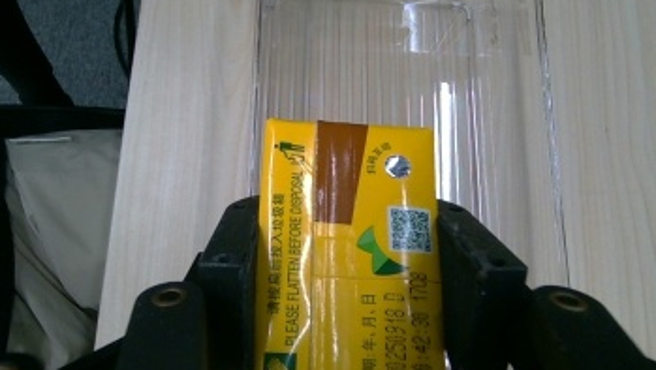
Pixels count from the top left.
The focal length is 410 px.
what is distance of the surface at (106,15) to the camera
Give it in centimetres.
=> Approximately 98.9 cm.
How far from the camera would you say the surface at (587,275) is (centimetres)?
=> Looks like 28.7 cm.
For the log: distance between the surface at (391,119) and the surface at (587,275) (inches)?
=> approx 6.7 in
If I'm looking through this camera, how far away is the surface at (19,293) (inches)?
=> Close to 12.4 in.
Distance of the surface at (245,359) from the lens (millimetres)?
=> The depth is 66 mm.
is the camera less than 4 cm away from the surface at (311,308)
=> no
